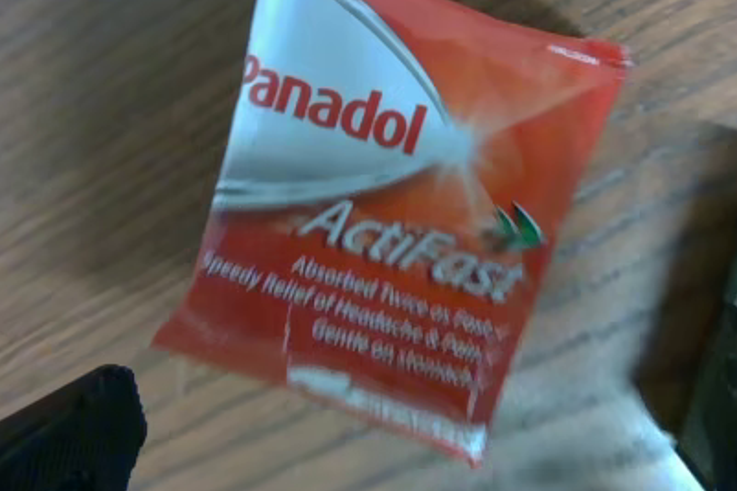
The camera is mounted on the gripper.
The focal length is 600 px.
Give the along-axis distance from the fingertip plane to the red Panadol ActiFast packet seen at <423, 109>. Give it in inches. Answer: 1.4 inches more.
